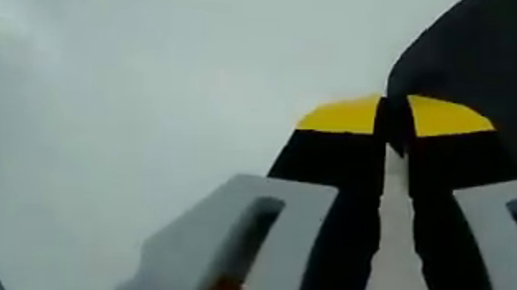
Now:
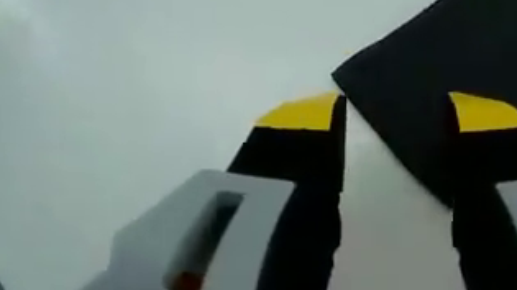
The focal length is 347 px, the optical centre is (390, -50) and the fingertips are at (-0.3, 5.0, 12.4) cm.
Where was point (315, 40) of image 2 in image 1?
[323, 53]
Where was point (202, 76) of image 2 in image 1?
[207, 91]
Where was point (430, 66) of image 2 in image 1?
[448, 75]
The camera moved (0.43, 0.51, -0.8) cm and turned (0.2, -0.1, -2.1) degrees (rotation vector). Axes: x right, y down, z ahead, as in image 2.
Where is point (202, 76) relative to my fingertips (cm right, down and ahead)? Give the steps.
Match in image 1: (207, 91)
Lens distortion: too large to triangulate
Depth by eye ≈ 16.2 cm
Right of the camera ≈ -10.3 cm
Down from the camera ≈ 6.9 cm
Offset = (right, down, depth) − fingertips = (-10.3, 6.9, 16.2) − (-0.3, 5.0, 12.4) = (-10.0, 1.9, 3.8) cm
Between the fingers? no
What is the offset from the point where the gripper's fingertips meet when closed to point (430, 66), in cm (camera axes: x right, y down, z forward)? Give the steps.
Match in image 1: (448, 75)
Lens distortion: too large to triangulate
Depth by eye ≈ 15.2 cm
Right of the camera ≈ 1.9 cm
Down from the camera ≈ 5.3 cm
Offset = (right, down, depth) − fingertips = (1.9, 5.3, 15.2) − (-0.3, 5.0, 12.4) = (2.2, 0.3, 2.8) cm
Between the fingers? no
